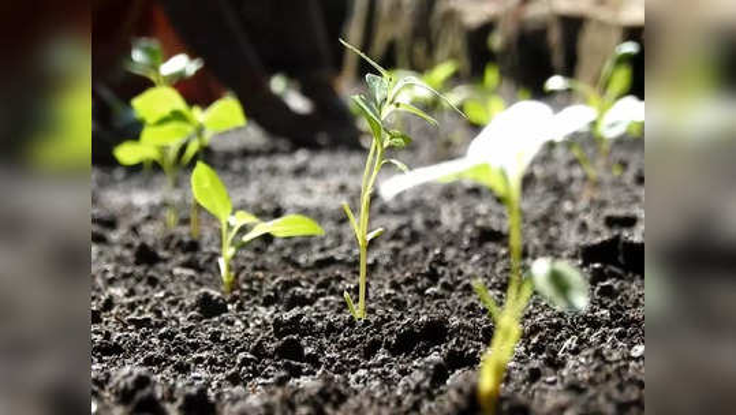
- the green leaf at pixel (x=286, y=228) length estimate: 0.036 m
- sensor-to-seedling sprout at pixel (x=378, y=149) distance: 0.621 m
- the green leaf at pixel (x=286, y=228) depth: 0.653 m
